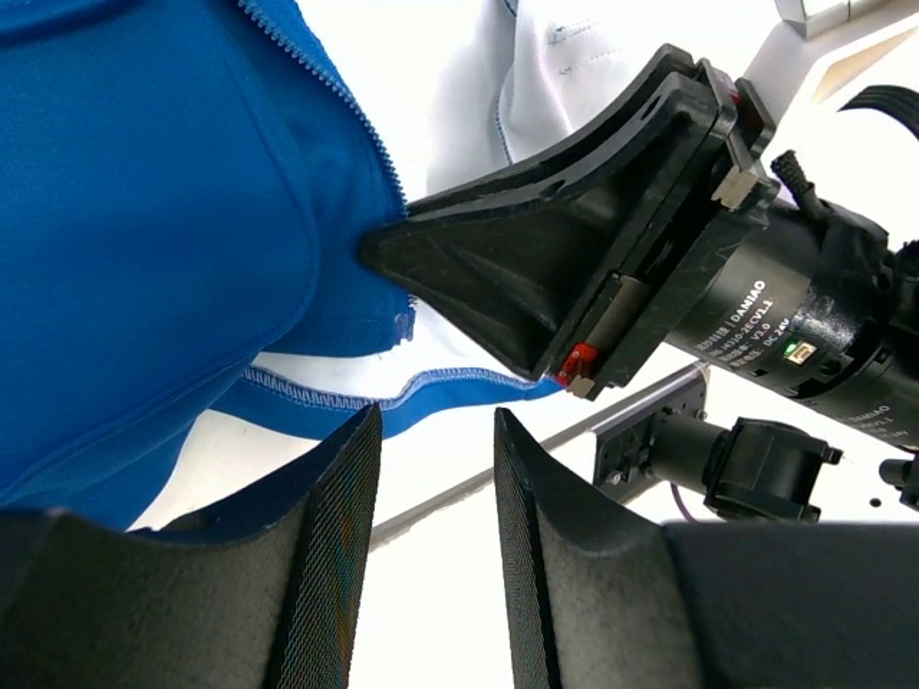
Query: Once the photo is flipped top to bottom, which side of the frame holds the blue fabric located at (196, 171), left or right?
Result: Left
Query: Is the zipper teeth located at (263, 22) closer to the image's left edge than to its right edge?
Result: Yes
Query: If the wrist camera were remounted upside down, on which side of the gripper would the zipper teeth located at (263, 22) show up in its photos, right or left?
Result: Right
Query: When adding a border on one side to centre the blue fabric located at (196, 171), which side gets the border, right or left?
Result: Left
